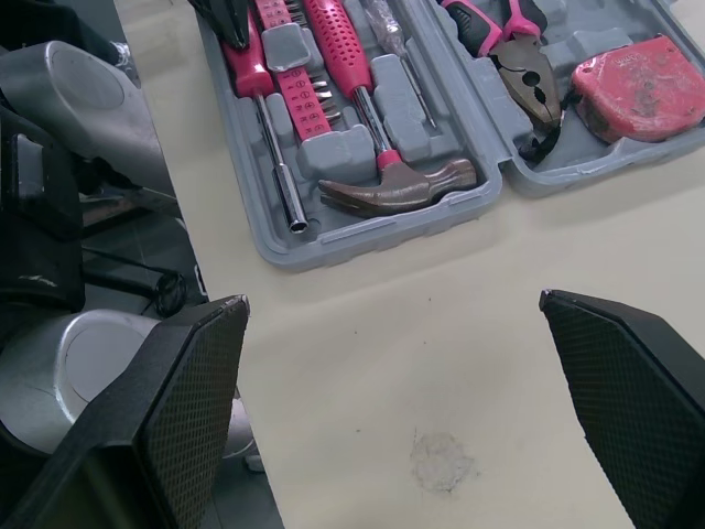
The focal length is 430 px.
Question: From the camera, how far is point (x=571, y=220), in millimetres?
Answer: ~217mm.

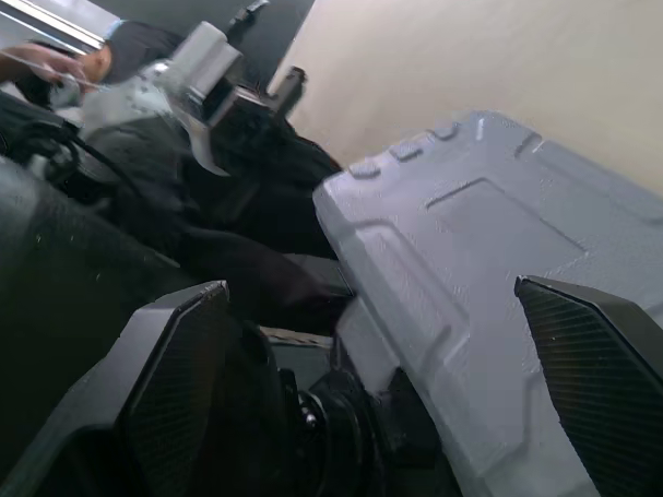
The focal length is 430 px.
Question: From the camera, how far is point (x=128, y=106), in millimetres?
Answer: ~298mm.

